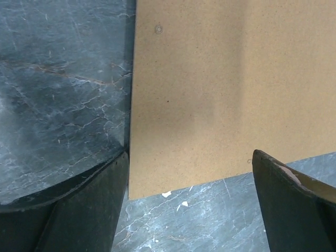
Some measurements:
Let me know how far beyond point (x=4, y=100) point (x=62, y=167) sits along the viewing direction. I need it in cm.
2.4cm
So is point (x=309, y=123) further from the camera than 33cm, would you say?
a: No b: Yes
a: No
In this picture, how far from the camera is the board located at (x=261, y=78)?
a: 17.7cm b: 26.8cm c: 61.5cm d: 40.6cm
a: 17.7cm
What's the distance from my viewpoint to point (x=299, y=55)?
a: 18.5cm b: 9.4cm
a: 18.5cm
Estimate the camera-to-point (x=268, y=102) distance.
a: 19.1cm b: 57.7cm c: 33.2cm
a: 19.1cm
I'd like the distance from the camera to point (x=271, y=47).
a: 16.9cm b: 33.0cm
a: 16.9cm
